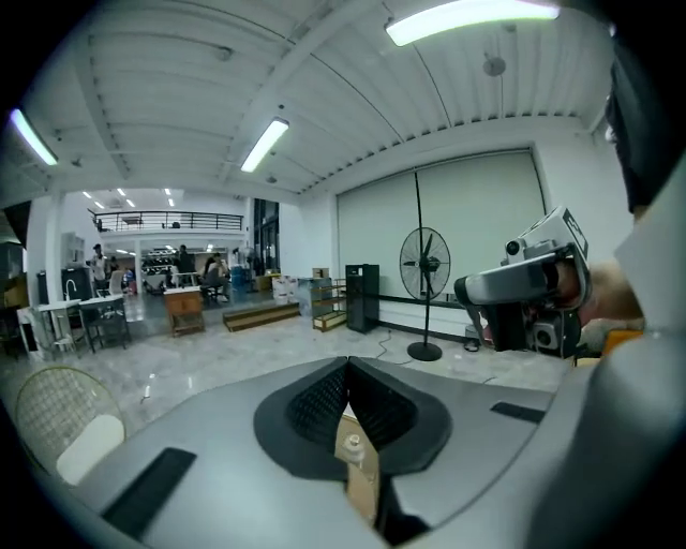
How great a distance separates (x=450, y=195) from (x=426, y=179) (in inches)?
18.74

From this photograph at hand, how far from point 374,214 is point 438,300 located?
1834 mm

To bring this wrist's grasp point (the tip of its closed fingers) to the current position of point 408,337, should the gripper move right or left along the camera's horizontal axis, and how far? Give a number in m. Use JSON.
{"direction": "right", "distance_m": 0.927}

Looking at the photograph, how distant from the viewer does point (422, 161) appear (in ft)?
6.601

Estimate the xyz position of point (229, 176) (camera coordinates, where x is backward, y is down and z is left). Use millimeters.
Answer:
(-2516, -1987, 2279)

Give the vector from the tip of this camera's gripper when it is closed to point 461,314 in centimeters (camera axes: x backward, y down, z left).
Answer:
(-173.5, 45.5, -153.2)

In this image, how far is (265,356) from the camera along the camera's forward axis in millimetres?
1761

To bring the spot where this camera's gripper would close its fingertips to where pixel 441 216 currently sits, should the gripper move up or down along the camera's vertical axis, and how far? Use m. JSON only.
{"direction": "up", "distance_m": 0.938}

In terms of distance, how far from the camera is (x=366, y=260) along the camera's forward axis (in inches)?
119.90

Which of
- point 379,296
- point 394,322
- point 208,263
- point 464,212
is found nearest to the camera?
point 464,212

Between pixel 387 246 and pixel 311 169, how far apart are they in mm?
2085

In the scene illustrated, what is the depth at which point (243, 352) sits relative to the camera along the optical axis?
5.955 feet

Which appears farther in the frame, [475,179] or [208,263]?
[208,263]

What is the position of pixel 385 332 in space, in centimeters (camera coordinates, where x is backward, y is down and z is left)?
(-240.4, 88.3, -62.9)

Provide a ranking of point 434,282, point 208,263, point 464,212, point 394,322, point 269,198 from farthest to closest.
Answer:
point 208,263
point 269,198
point 394,322
point 464,212
point 434,282

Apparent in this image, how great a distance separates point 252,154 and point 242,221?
230.26 inches

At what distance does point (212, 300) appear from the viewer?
3.415 metres

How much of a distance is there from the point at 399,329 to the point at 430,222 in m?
1.746

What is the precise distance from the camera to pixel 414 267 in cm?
183.3

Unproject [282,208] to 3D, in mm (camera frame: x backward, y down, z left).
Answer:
(-4633, -2107, 1935)

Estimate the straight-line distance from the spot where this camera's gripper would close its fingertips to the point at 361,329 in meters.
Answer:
2.486

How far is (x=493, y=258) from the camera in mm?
1678

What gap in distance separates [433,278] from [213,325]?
3790 millimetres

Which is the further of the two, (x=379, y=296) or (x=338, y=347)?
(x=379, y=296)

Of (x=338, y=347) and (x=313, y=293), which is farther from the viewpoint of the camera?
(x=313, y=293)

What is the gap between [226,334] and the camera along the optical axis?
7.598ft

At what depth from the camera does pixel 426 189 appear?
2.183 meters
